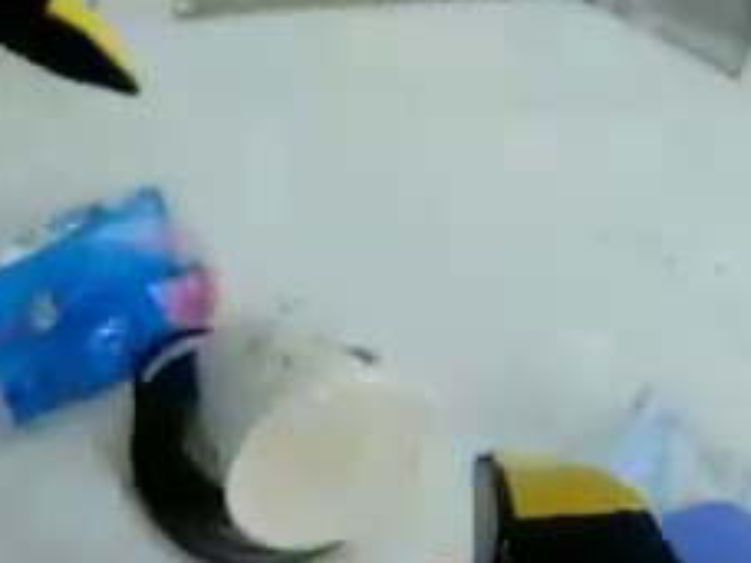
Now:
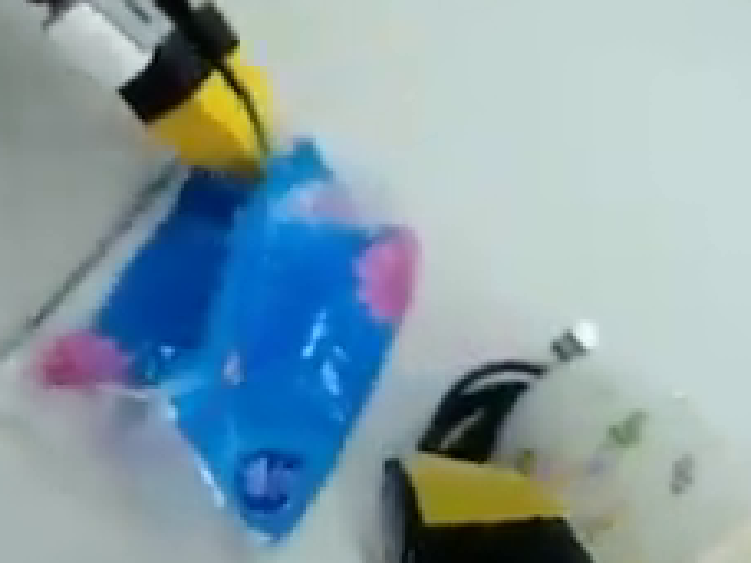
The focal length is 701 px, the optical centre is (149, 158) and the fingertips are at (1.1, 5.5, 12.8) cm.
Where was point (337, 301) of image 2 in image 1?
[136, 311]
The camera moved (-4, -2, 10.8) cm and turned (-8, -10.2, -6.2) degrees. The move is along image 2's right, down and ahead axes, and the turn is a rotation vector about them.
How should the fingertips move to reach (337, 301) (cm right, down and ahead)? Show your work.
Same point in image 1: (136, 311)
Lens distortion: too large to triangulate
Estimated depth ≈ 21.2 cm
Right of the camera ≈ 5.9 cm
Down from the camera ≈ 4.5 cm
From the fingertips = (right, down, depth) - fingertips = (5.9, 4.5, 21.2) - (1.1, 5.5, 12.8) = (4.8, -1.0, 8.4) cm
Between the fingers? no
